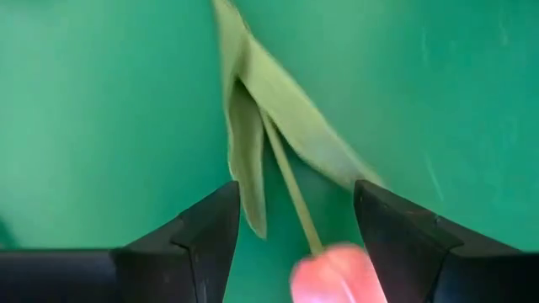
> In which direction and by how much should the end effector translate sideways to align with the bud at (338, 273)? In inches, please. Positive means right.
0.7
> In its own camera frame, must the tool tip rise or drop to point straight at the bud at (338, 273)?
down
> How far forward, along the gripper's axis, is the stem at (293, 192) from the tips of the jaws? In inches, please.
0.2
